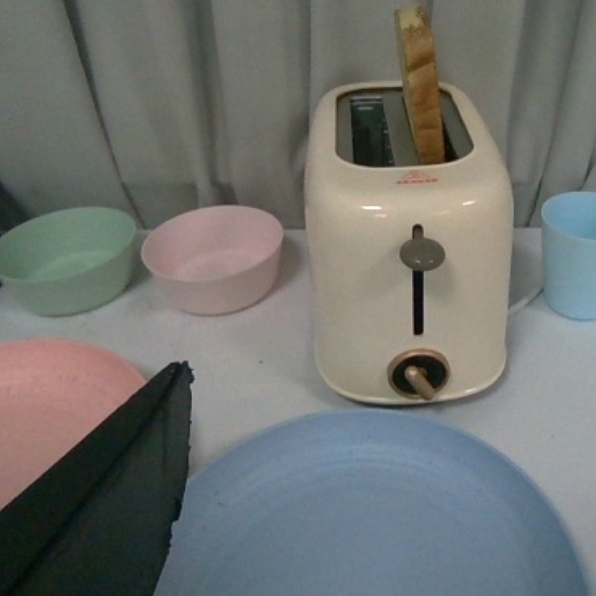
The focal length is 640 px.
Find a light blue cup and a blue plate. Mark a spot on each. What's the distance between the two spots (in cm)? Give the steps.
Light blue cup: pixel (588, 253), depth ≈ 46.7 cm
Blue plate: pixel (368, 513), depth ≈ 35.8 cm
Difference across the image ≈ 21.2 cm
Depth difference = 46.7 - 35.8 = 10.9 cm
Total distance = sqrt(difference across the image^2 + depth difference^2) = sqrt(21.2^2 + 10.9^2) = 23.8 cm
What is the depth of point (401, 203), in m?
0.357
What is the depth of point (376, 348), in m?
0.393
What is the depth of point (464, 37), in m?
0.504
